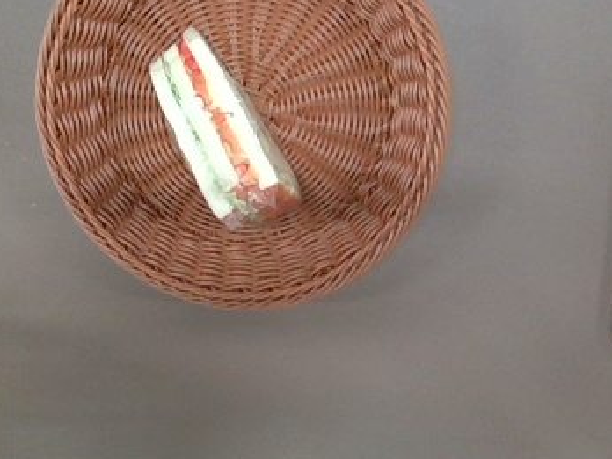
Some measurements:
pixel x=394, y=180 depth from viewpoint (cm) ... 52
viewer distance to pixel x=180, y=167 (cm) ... 54
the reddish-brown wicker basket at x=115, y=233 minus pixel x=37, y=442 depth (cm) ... -10
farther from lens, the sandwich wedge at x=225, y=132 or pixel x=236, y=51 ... pixel x=236, y=51
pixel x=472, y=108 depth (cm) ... 54
